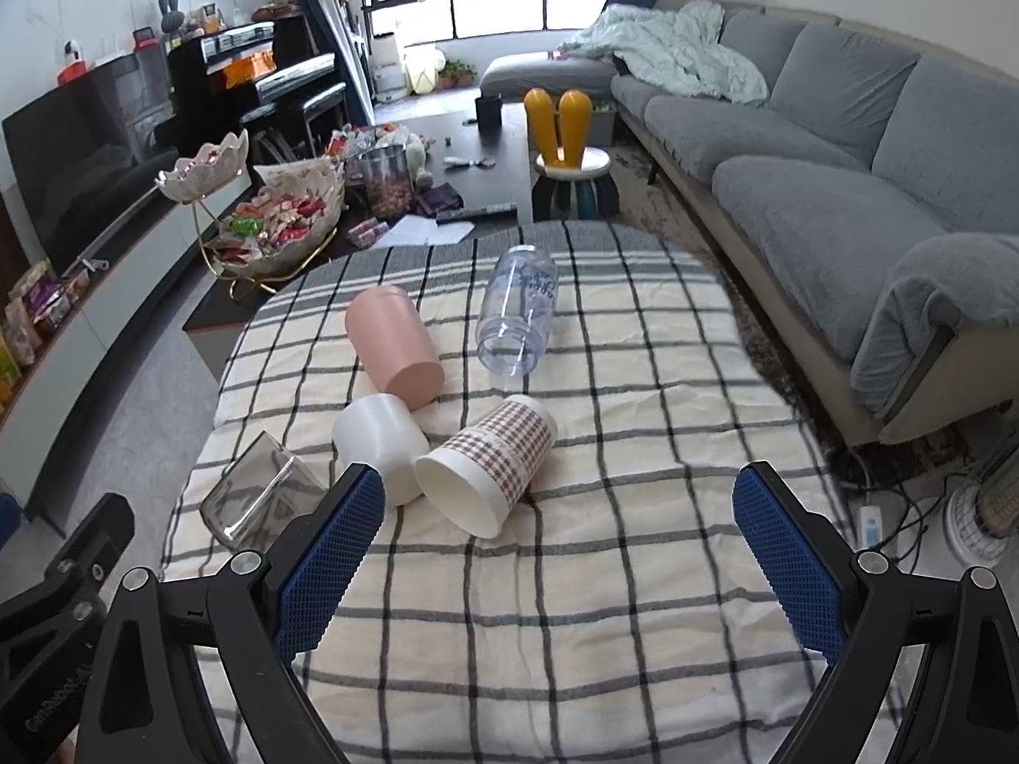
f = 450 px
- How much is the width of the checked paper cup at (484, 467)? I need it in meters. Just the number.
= 0.057
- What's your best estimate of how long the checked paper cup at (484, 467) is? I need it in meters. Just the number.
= 0.102
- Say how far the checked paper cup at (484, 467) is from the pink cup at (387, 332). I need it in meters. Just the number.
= 0.166
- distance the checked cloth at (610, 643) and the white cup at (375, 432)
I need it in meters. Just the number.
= 0.210
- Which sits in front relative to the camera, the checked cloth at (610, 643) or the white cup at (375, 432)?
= checked cloth
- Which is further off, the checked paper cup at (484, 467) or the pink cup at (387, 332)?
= pink cup
